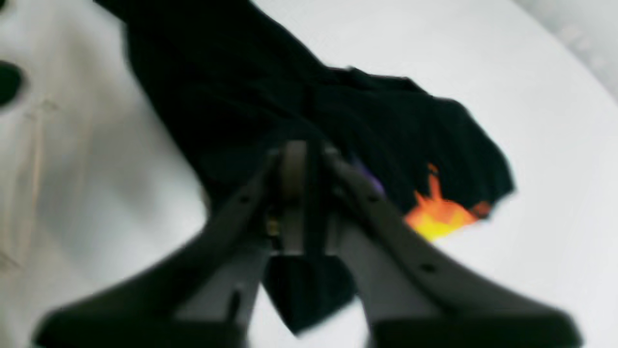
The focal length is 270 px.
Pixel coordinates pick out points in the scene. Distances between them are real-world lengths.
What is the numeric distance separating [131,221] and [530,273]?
1.207ft

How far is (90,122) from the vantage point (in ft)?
0.73

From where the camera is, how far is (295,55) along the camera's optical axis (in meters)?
0.24

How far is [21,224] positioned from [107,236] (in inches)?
2.41

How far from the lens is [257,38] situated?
0.25 meters

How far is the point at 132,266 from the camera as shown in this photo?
197mm

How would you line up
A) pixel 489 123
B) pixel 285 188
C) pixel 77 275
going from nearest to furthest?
pixel 285 188
pixel 77 275
pixel 489 123

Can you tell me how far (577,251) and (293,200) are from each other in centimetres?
34.6

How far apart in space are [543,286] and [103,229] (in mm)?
400

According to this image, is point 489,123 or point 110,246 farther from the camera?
point 489,123

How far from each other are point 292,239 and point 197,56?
0.689 feet

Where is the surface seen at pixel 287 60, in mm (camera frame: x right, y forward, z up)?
(-21, 245, 106)

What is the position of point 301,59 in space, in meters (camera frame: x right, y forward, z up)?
(-0.008, 0.246, 0.107)

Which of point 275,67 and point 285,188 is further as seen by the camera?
point 275,67

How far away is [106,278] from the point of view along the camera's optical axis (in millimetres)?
193

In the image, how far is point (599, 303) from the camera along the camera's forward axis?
0.26 meters

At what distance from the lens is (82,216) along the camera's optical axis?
0.661 feet

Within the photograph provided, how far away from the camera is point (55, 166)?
0.21 metres

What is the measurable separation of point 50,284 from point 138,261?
0.06m

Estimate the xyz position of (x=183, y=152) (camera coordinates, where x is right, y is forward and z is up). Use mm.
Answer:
(-108, 226, 19)

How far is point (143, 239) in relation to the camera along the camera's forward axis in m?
0.20

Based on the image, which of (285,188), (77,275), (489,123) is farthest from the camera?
(489,123)

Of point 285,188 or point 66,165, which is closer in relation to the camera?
point 285,188
